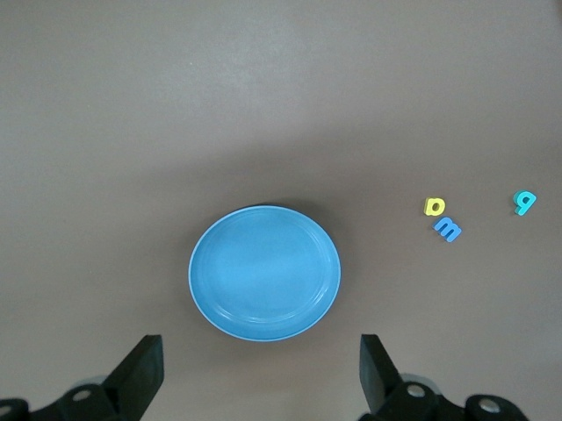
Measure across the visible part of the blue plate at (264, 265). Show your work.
Physical size ≈ 19.7 cm
Edge pixels: (189, 273), (340, 273)
Apparent size = 340 − 189 = 151 px
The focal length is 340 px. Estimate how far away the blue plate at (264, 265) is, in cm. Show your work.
Distance = focal length × physical size / apparent size = 340 × 19.7 / 151 = 44.4 cm
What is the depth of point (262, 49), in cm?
38.5
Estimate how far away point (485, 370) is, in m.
0.549
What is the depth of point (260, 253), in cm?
45.5
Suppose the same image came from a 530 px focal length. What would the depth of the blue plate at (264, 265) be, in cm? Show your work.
Distance = focal length × physical size / apparent size = 530 × 19.7 / 151 = 69.1 cm
